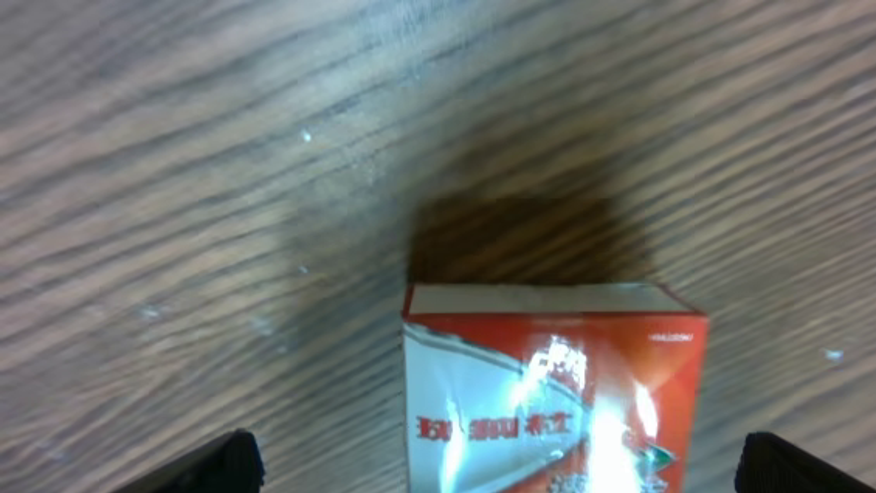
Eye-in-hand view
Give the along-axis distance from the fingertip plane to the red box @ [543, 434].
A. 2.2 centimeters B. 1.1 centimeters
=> B. 1.1 centimeters
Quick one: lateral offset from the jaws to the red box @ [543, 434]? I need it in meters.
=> 0.011 meters to the right
